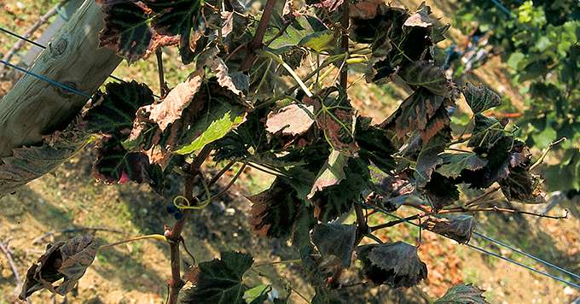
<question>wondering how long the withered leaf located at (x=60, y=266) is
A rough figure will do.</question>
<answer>approx. 0.1 m</answer>
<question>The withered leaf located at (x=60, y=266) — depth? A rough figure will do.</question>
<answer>approx. 1.3 m</answer>
